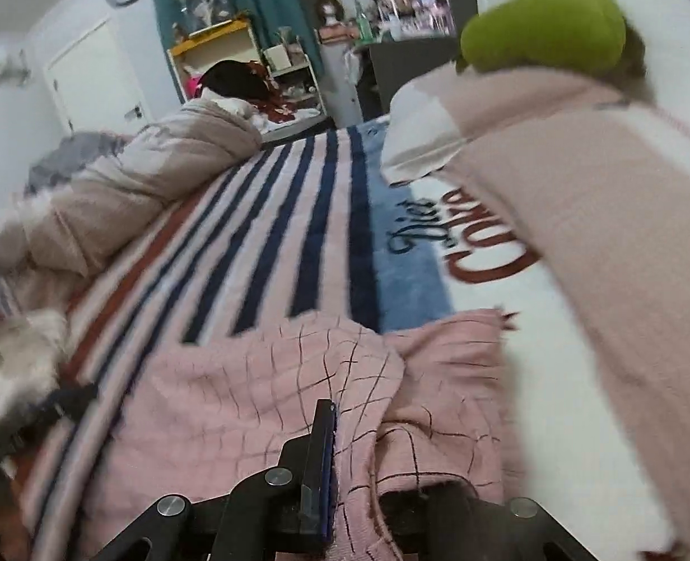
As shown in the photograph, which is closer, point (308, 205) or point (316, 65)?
point (308, 205)

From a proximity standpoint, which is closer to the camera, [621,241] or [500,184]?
[621,241]

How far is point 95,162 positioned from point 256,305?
65.2 centimetres

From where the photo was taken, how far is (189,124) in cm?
81.5

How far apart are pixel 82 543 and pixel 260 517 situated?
28.7cm

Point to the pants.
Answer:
(248, 390)

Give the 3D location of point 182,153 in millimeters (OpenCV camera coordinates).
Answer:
(-422, -347, 798)

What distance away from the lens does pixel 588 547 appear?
0.11 m

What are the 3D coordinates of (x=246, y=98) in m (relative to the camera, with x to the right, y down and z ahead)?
(-0.514, -0.985, 1.605)

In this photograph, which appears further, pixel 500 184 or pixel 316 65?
pixel 316 65

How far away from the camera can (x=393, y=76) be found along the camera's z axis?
1.08 m

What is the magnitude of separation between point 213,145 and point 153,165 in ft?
0.65

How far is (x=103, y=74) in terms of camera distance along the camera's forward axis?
6.840 feet

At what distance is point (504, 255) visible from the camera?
1.110ft

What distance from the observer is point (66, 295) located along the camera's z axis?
1.832ft

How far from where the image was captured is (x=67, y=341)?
1.412 feet

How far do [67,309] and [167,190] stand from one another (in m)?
0.39

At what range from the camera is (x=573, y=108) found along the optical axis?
0.41m
